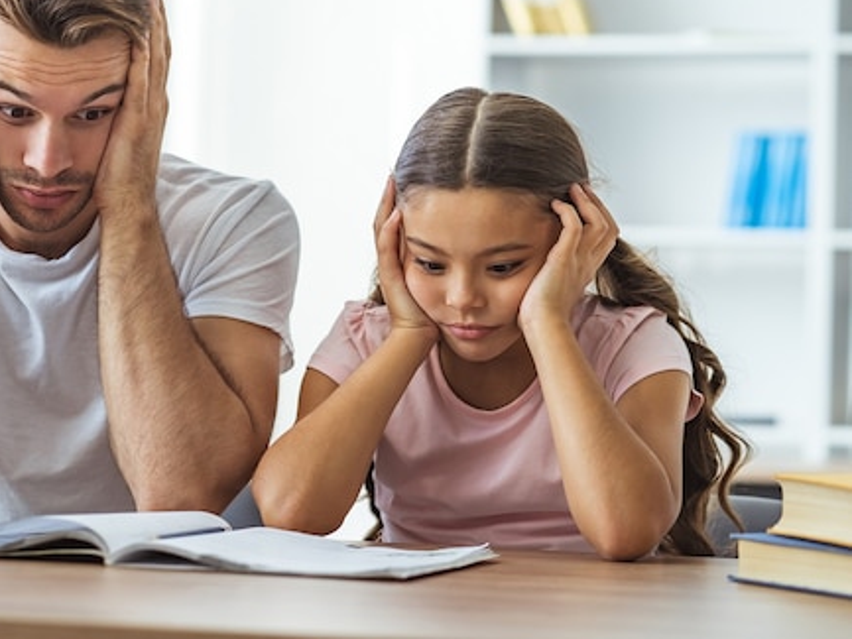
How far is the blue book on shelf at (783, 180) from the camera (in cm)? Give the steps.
Edges: (786, 131), (783, 229)
True size ≈ 12.9 cm
Size in pixels = √((786 - 783)² + (229 - 131)²) = 98 px
Focal length ≈ 3100 px
Distance = focal length · true size / size in pixels = 3100 · 12.9 / 98 = 408.1 cm
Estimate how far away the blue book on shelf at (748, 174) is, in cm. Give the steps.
Edges: (755, 132), (744, 227)
True size ≈ 12.8 cm
Size in pixels = √((755 - 744)² + (227 - 132)²) = 96 px
Distance = focal length · true size / size in pixels = 3100 · 12.8 / 96 = 413.3 cm
